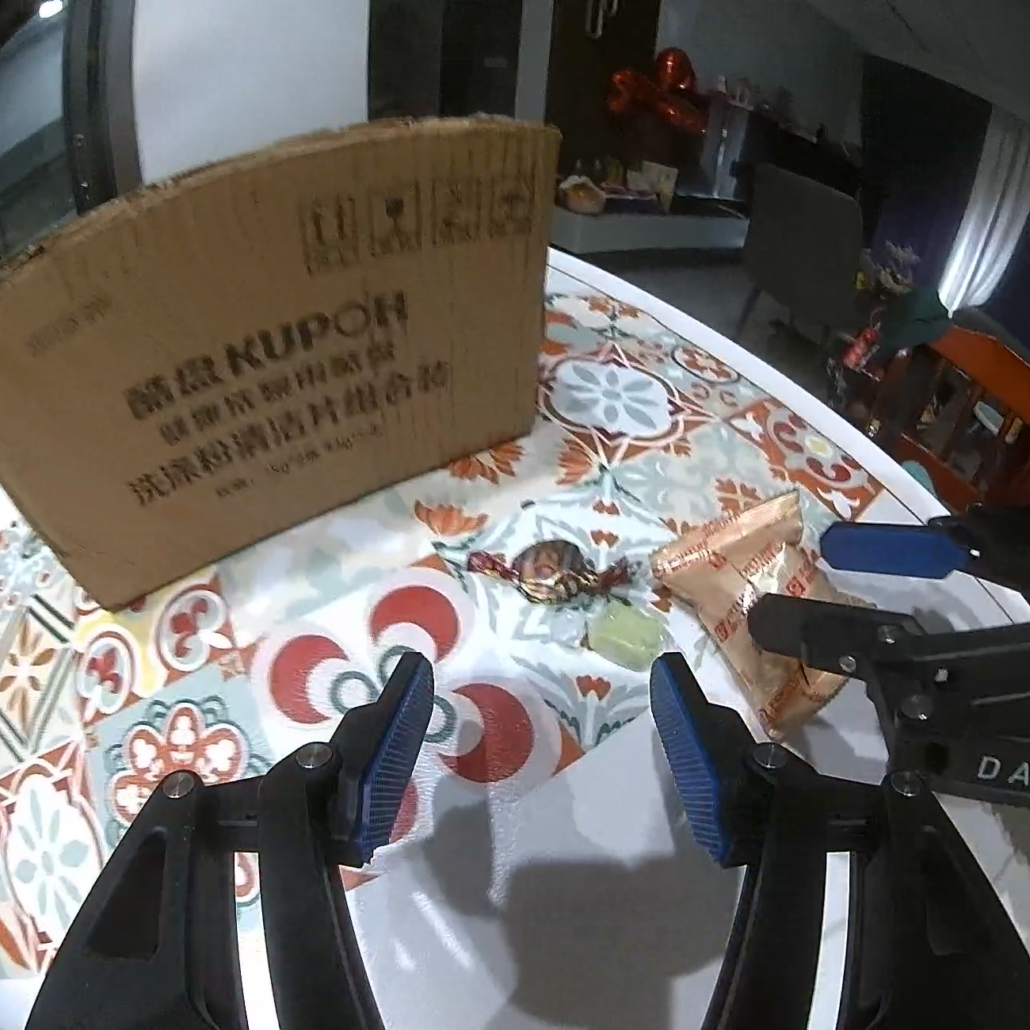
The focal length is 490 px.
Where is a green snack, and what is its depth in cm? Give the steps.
Location: (624, 635)
Edges: (613, 661), (638, 609)
Size in pixels = sqrt((638 - 613)^2 + (661 - 609)^2) = 58 px
Actual size: about 2.0 cm
Depth = focal length * actual size / size in pixels = 490 * 2.0 / 58 = 16.9 cm
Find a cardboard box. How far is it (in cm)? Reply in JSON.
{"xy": [276, 334], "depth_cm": 12.9}
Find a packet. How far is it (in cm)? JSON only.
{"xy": [721, 566], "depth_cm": 16.4}
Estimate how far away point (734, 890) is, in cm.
11.7
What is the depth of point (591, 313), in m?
0.34
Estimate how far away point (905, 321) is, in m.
0.41
